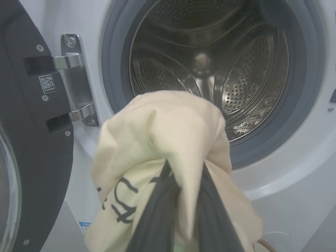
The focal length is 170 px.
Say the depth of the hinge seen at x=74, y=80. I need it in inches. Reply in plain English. The hinge seen at x=74, y=80 has a depth from the camera of 10.7 in.
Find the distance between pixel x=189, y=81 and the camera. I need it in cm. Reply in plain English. The distance between the lens and pixel x=189, y=81 is 60.9 cm.
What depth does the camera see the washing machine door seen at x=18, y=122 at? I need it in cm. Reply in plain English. The washing machine door seen at x=18, y=122 is at a depth of 20.1 cm.
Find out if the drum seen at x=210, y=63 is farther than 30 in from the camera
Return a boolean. False
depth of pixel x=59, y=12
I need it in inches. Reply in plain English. Pixel x=59, y=12 lies at roughly 9.5 in from the camera.
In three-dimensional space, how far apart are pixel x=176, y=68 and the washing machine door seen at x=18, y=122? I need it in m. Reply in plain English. Pixel x=176, y=68 and the washing machine door seen at x=18, y=122 are 0.485 m apart.
